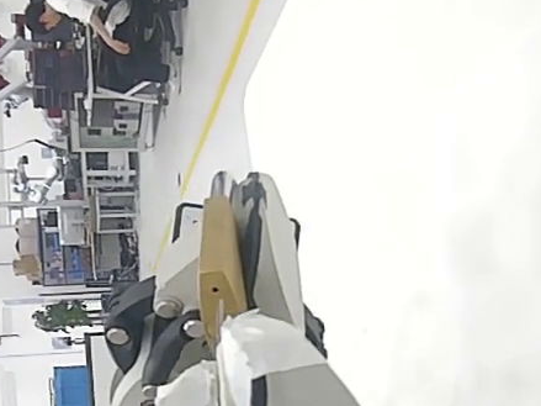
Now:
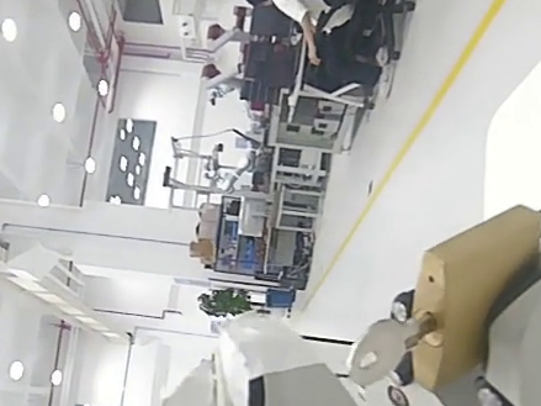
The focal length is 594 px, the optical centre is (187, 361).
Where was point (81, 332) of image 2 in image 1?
out of view
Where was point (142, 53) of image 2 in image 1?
out of view
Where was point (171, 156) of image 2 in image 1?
out of view
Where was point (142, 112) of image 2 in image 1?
out of view
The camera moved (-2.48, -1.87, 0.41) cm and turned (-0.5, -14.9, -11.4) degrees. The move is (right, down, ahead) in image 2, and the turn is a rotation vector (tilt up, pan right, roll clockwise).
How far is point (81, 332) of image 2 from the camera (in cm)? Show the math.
Match in image 1: out of view, so can't triangulate
Depth by eye ~ 781.4 cm
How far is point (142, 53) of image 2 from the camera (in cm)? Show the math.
Match in image 1: out of view, so can't triangulate
Depth by eye ~ 747.5 cm
